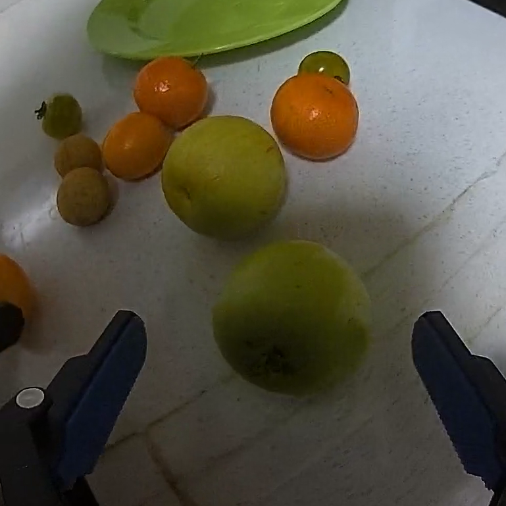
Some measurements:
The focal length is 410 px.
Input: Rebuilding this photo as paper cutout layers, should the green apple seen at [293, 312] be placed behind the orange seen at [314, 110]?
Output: No.
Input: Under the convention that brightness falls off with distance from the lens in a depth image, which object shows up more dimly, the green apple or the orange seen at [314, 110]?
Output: The orange.
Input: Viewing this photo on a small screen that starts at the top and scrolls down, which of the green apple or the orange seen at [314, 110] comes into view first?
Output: The orange.
